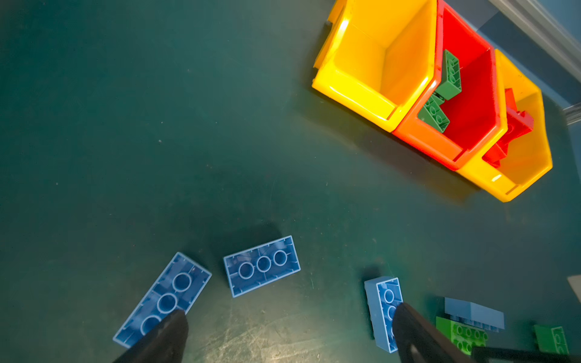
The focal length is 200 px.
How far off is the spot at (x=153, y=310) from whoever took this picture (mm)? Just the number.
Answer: 145
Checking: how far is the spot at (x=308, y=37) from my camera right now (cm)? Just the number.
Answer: 28.0
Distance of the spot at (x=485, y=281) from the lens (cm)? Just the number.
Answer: 31.1
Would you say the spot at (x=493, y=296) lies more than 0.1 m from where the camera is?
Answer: yes
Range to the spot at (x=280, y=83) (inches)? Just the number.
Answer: 9.8
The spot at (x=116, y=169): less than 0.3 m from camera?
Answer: yes
